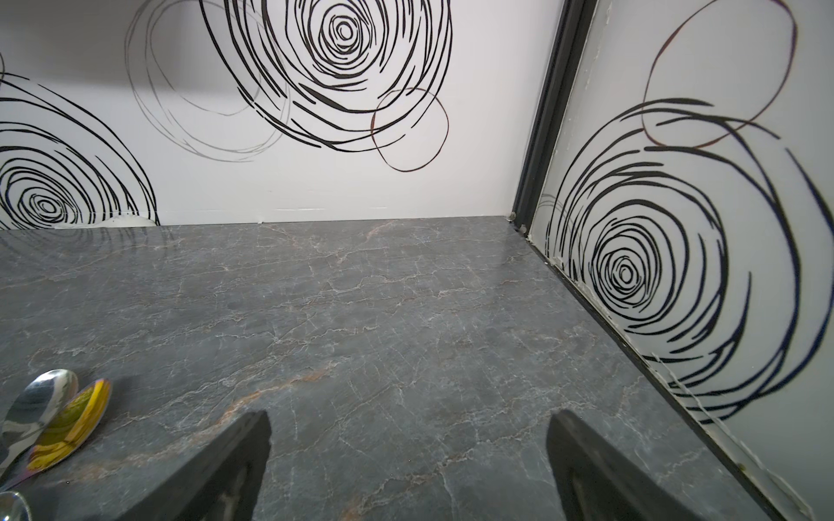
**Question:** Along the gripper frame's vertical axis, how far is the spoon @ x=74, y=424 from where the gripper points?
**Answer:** down by 89mm

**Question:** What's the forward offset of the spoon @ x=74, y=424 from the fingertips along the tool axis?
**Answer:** 63mm

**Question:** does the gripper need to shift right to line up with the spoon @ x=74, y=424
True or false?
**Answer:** false

